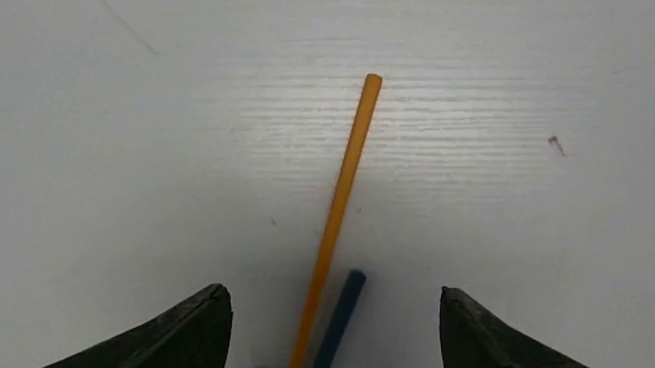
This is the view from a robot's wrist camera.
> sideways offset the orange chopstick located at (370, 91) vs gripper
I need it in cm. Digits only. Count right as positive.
1.3
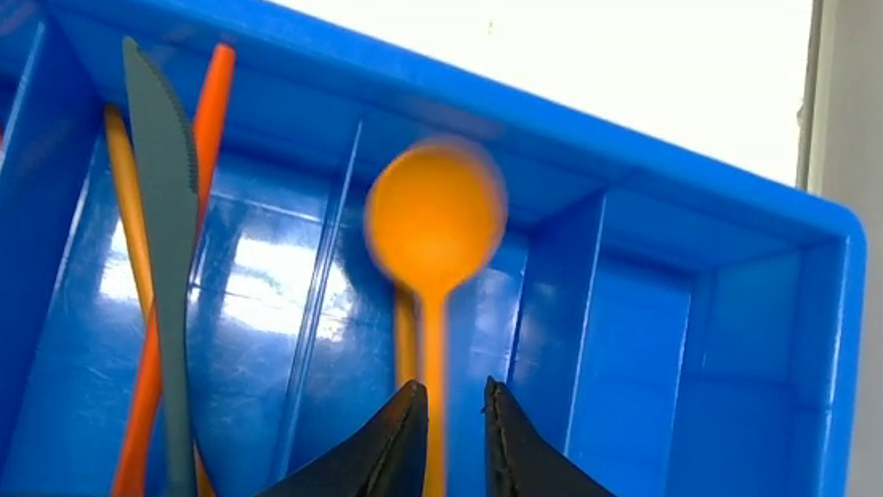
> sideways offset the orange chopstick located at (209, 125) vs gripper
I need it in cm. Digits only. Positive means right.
-6.4
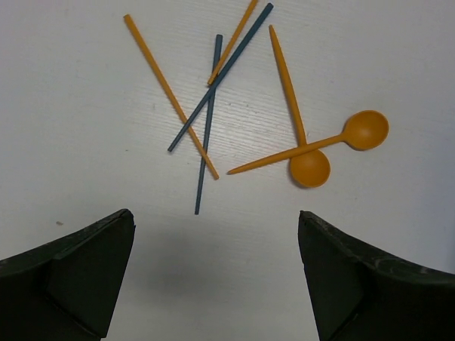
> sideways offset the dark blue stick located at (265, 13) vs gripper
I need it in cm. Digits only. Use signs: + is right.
4.5
